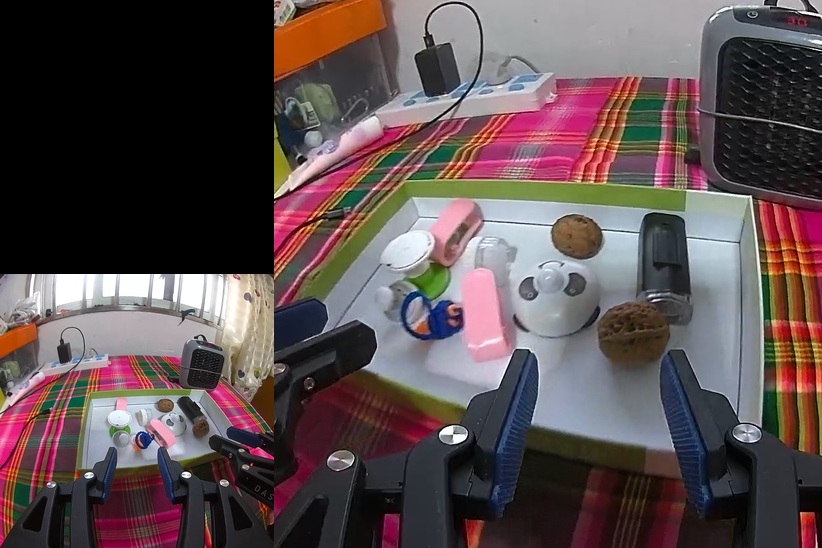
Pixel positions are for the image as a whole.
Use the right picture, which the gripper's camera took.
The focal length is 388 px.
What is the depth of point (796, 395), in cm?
15.2
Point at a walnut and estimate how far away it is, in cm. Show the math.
Location: (633, 332)
Edges: (598, 339), (670, 330)
Size in the image = √((670 - 598)² + (339 - 330)²) = 73 px
Actual size ≈ 3.1 cm
Depth = focal length × actual size / size in the image = 388 × 3.1 / 73 = 16.5 cm
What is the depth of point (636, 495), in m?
0.131
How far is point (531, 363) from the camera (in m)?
0.111
